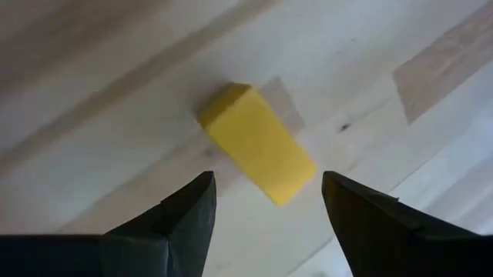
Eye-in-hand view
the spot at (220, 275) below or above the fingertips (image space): Below.
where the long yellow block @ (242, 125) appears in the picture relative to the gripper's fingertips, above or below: Above.
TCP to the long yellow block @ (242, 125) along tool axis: 1.5 cm.
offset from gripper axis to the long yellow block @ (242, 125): Left 1.4 cm and up 2.1 cm.
